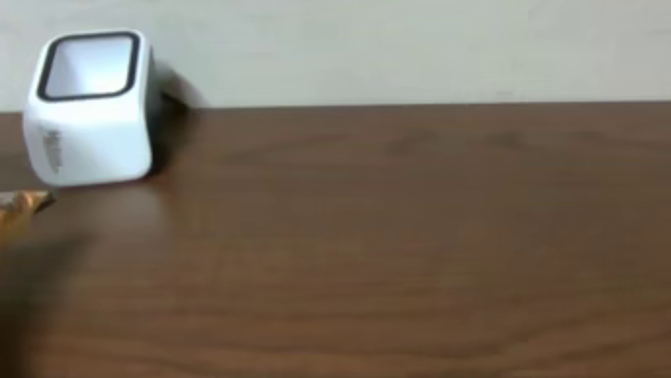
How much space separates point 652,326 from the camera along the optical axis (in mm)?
330

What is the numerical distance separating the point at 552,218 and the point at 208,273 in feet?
0.764

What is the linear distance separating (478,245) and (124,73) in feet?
1.006

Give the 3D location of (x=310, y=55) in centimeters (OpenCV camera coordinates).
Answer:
(-2.2, -12.3, 59.4)

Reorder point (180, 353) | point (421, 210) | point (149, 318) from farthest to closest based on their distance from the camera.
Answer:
point (421, 210) > point (149, 318) > point (180, 353)

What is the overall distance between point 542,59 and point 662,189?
17.9 cm

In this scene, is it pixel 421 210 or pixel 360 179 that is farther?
pixel 360 179

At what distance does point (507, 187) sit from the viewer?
1.541 feet

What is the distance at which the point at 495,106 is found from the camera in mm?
597

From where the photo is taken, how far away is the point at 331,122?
1.935 feet

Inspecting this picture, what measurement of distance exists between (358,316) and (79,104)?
0.896 ft

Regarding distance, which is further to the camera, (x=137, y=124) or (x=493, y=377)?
(x=137, y=124)

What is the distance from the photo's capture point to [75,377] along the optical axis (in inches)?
13.25

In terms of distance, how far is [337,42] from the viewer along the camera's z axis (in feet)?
1.920

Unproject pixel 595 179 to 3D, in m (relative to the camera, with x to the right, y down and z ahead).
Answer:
(0.200, -0.008, 0.469)

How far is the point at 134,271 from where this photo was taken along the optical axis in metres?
0.413

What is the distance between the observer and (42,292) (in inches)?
15.84

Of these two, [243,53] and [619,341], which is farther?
[243,53]

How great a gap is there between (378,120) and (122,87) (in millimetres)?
219

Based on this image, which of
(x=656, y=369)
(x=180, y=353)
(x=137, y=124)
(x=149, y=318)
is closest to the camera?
(x=656, y=369)

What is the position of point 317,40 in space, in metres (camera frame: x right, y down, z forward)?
(-0.014, -0.135, 0.586)

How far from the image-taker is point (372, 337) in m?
0.342

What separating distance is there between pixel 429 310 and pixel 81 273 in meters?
0.221
